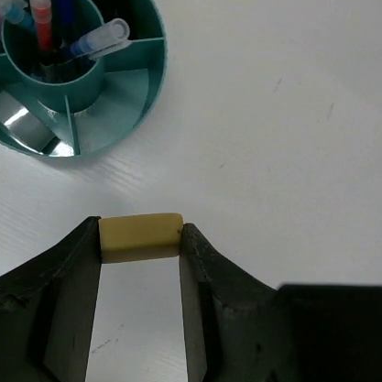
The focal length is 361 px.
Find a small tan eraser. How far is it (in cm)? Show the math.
Position in the image: (138, 238)
Endpoints: (139, 215), (143, 259)
Apparent span = sqrt((143 - 139)**2 + (259 - 215)**2) = 44 px
Physical span ~ 1.7 cm
Depth = focal length * physical span / apparent span = 361 * 1.7 / 44 = 13.9 cm
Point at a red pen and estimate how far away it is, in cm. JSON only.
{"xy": [42, 14], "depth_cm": 19.8}
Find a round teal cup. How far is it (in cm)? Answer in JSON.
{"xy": [123, 101], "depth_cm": 31.3}
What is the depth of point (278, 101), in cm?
36.7
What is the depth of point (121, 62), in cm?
28.6
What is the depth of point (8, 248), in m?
0.328
